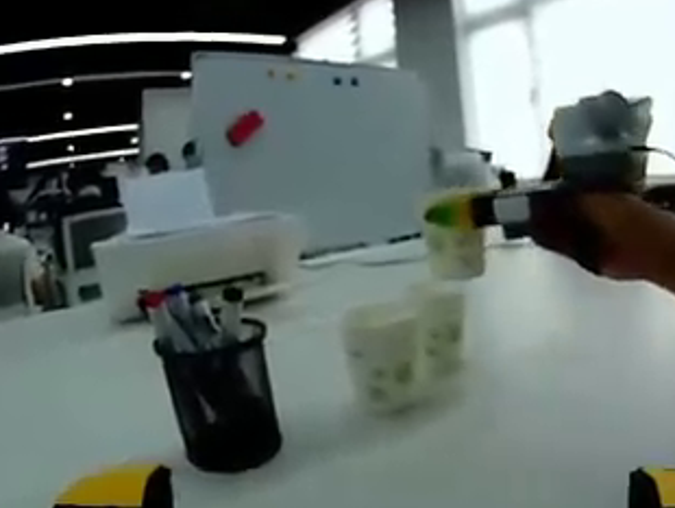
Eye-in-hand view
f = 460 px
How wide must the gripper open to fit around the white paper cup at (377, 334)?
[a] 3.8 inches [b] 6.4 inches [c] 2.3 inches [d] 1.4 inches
c
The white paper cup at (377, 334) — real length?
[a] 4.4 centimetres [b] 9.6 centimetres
b
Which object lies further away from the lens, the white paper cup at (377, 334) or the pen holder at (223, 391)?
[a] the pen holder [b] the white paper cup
b
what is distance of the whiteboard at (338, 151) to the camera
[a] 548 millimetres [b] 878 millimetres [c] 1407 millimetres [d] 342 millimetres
c
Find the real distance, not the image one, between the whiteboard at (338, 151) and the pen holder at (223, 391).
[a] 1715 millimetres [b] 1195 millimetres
b
